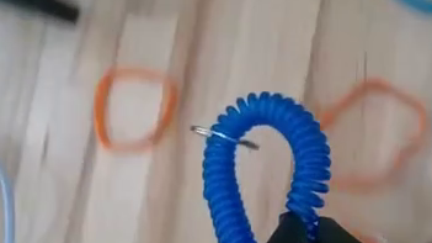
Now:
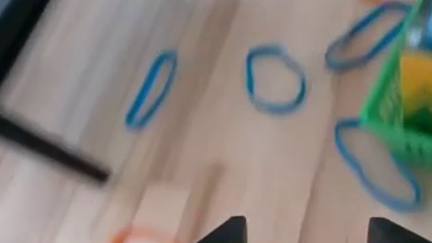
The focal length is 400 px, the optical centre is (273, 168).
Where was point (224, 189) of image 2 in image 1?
[217, 10]
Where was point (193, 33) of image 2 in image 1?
out of view
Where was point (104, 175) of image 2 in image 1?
[73, 11]
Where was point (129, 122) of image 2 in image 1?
out of view
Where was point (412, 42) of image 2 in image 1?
out of view
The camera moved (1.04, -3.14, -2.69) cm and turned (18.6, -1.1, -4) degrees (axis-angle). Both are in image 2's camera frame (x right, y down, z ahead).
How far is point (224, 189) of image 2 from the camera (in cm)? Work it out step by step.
Same point in image 1: (217, 10)
Lens distortion: small
Corrected for the turn = (217, 10) rotated by (-18.6, 1.1, 4) degrees = (234, 145)
Disparity in y = 145 - 189 = -44 px
Pixels from centre = 145 - 168 = -23 px
Depth = (focal length * move down - pixels from centre * move ahead) / disparity = (400 * (-3.14) - (-23) * (-2.69)) / (-44) = (-1256 - 61.87) / (-44) = -1317.87 / (-44) = 30.0 cm
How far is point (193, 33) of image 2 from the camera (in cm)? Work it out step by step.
Same point in image 1: out of view, so can't triangulate
Depth ~ 37.6 cm
